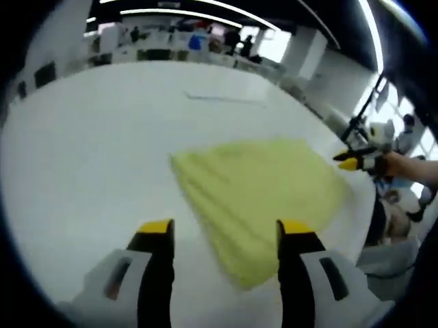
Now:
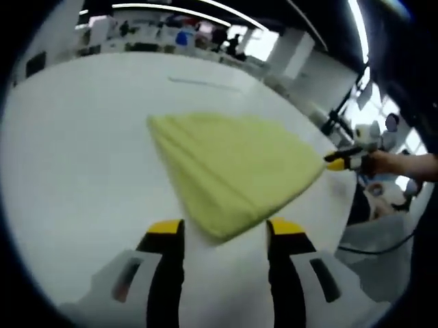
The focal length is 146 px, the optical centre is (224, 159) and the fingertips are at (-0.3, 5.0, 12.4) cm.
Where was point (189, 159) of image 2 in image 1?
[212, 203]
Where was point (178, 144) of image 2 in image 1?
[201, 187]
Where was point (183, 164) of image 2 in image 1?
[206, 210]
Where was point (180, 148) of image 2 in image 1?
[202, 191]
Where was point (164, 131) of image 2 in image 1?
[188, 174]
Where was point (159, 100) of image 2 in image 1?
[178, 127]
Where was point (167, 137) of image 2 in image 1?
[190, 180]
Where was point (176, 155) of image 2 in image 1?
[200, 201]
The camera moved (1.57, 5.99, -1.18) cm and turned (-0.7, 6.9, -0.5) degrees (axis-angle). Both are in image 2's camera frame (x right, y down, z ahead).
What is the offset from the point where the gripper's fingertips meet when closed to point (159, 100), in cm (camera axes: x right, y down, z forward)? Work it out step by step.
Match in image 1: (178, 127)
Lens distortion: too large to triangulate
Depth: about 27.3 cm
Right of the camera: about -13.9 cm
Down from the camera: about -12.9 cm
From the fingertips = (right, down, depth) - fingertips = (-13.9, -12.9, 27.3) - (-0.3, 5.0, 12.4) = (-13.6, -17.9, 14.9) cm
If I closed now, would that point be between the fingertips? no
